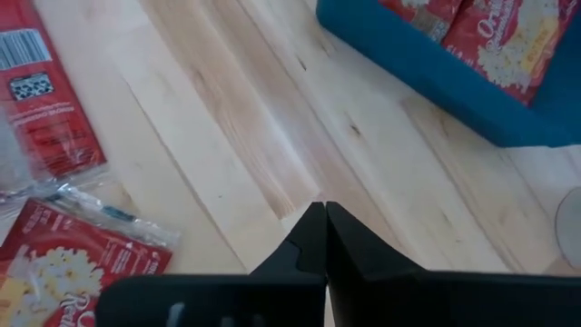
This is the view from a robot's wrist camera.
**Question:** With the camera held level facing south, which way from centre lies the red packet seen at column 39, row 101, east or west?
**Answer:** east

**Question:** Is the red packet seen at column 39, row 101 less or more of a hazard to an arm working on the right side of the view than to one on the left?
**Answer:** less

